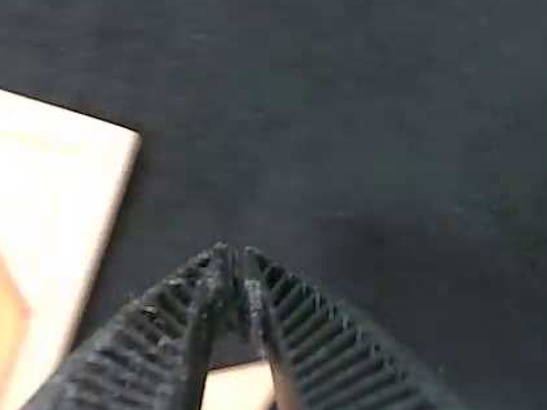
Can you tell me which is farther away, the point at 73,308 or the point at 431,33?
point at 431,33

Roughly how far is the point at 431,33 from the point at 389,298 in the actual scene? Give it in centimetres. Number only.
9.2

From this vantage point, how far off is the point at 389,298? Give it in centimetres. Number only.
18.7

